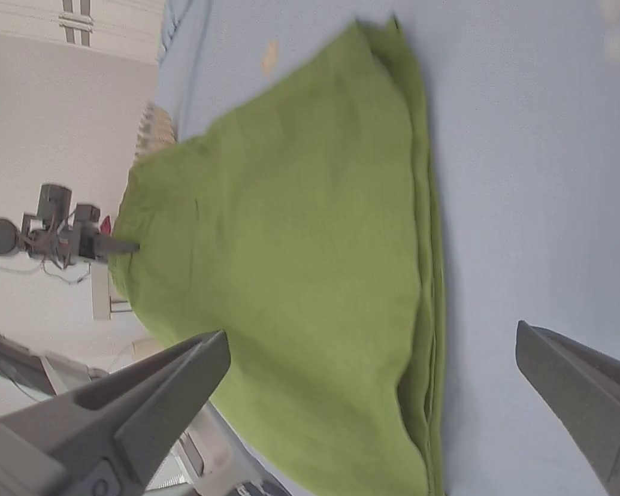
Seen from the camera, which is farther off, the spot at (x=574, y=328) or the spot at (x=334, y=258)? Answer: The spot at (x=334, y=258)
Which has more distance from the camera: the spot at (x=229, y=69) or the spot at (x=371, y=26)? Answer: The spot at (x=229, y=69)
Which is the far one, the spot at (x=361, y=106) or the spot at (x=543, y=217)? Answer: The spot at (x=361, y=106)
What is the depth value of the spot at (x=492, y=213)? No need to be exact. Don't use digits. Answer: Eleven centimetres
